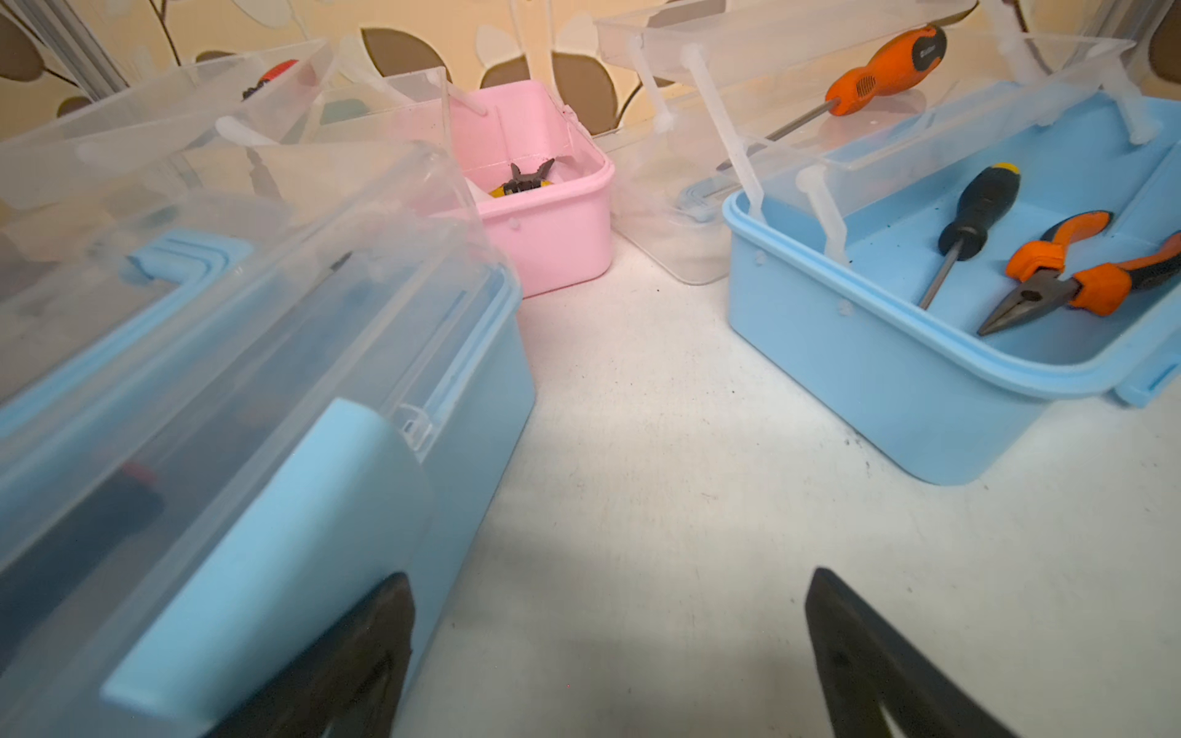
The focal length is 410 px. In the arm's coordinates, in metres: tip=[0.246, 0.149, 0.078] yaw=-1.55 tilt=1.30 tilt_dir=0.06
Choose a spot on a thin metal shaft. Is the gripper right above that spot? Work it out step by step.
Thin metal shaft: at (953, 252)
Going straight down, the gripper lands at: (621, 684)
Gap right in the image: about 0.212 m
Gap up in the image: about 0.197 m
Image right, in the arm's axes = (cos(yaw), sin(yaw)) = (cos(-1.55), sin(-1.55)) = (0.021, -1.000)
Image up, in the arm's axes = (-sin(yaw), cos(yaw)) = (1.000, 0.021)
Move = gap right * image right + gap up * image up = 0.212 * (0.021, -1.000) + 0.197 * (1.000, 0.021) = (0.201, -0.208) m
Goal = tip + move = (0.246, 0.149) + (0.201, -0.208) = (0.447, -0.059) m
Length of the move = sqrt(0.201^2 + (-0.208)^2) = 0.289 m
Lined up (within 0.02 m)? 0.289 >= 0.02, so no
